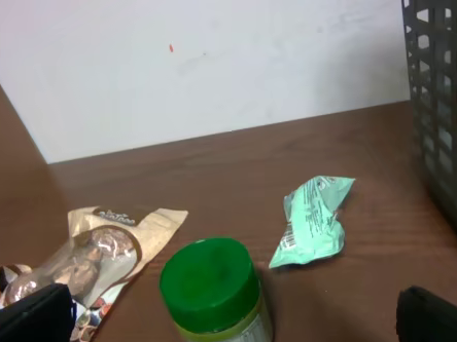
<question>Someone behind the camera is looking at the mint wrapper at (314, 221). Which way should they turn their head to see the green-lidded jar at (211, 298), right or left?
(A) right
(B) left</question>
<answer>(B)</answer>
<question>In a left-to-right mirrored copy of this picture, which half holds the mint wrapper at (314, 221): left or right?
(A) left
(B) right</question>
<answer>(A)</answer>
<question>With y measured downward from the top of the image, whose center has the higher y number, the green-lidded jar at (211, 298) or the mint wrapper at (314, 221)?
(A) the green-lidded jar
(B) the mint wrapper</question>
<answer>(A)</answer>
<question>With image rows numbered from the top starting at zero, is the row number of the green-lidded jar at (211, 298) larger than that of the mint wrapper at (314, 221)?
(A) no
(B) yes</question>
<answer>(B)</answer>
